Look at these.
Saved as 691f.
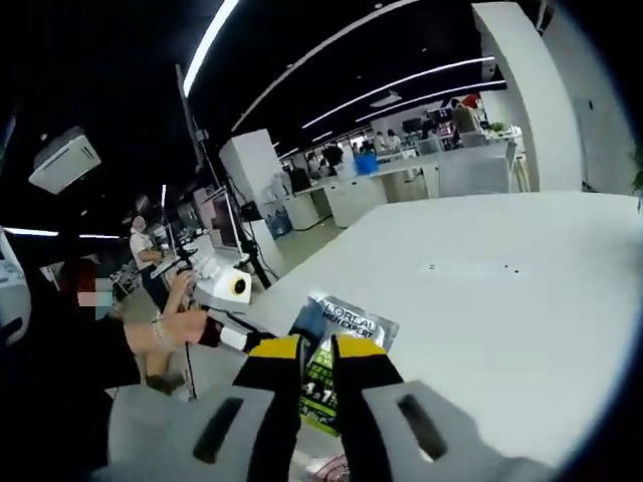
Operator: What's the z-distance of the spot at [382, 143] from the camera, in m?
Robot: 4.63
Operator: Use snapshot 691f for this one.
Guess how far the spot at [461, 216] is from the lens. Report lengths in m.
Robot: 0.65
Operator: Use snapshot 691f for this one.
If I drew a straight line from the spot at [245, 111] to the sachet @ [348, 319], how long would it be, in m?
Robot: 4.46
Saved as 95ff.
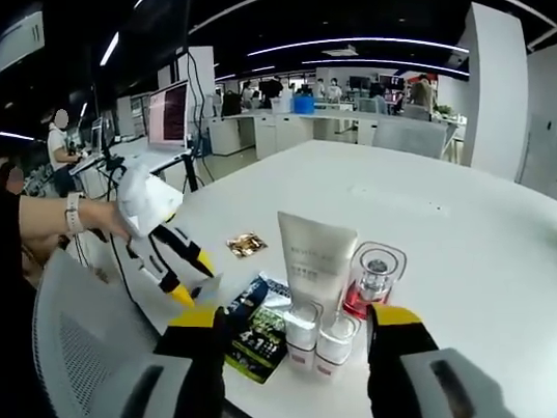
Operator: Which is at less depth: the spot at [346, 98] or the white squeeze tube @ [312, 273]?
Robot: white squeeze tube @ [312, 273]
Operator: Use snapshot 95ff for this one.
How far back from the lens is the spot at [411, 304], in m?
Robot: 0.26
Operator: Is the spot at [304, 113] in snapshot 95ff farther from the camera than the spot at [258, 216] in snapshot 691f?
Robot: No.
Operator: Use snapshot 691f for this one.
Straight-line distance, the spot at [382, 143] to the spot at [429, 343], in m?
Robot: 5.22
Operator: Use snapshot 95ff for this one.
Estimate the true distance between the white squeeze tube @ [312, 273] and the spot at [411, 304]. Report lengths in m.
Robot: 0.21
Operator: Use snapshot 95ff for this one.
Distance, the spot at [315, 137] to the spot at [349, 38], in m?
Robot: 2.87
